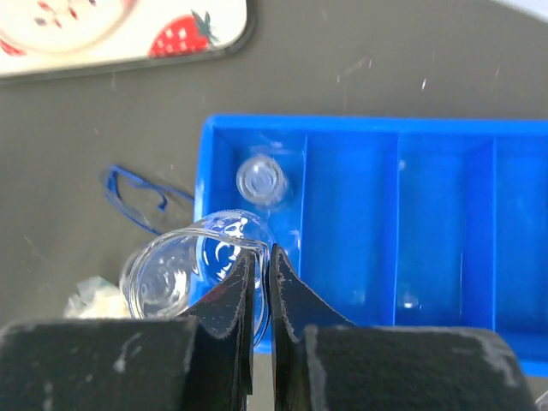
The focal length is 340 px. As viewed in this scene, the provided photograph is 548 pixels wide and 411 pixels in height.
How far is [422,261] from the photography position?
1.134ft

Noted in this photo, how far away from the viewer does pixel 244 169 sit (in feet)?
0.920

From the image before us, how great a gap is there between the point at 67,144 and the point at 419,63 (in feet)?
1.367

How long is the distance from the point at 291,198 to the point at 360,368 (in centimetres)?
33.3

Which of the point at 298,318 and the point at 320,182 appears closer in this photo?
the point at 298,318

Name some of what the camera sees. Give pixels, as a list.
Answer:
- small glass vessel [259,181]
- clear glass beaker [184,265]

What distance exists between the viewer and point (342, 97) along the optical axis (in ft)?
1.215

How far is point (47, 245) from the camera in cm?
39.1

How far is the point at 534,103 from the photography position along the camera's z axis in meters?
0.350

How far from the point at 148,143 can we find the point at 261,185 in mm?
184

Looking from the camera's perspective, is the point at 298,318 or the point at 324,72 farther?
the point at 324,72

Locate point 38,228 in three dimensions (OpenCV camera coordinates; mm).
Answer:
(-280, 23, 394)

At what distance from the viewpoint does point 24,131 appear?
0.405 m

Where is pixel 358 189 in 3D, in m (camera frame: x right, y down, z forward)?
(0.090, -0.020, 0.358)

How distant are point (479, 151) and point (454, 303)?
153mm

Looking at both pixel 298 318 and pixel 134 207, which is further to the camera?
pixel 134 207

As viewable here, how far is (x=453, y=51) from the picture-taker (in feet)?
1.189

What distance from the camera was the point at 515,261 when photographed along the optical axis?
0.336m
